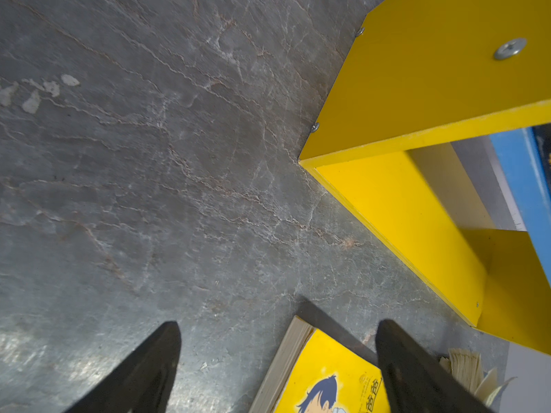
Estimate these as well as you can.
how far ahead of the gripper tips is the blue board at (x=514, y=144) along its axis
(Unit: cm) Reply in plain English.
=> The remaining forward travel before the fingers are even with the blue board at (x=514, y=144) is 4.7 centimetres.
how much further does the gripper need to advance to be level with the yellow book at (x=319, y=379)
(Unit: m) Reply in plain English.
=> Measured along the approach axis, the fingertips are short of the yellow book at (x=319, y=379) by 0.058 metres.
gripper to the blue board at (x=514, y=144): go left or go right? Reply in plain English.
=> The blue board at (x=514, y=144) is positioned to the gripper's right.
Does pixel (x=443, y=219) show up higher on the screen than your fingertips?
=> Yes.
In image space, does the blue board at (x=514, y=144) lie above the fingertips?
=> Yes.
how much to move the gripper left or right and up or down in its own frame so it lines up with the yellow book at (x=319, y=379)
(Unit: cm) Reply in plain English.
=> In the end effector's frame, pointing the fingers straight at the yellow book at (x=319, y=379) calls for a shift of 4.2 centimetres to the right and 13.7 centimetres down.
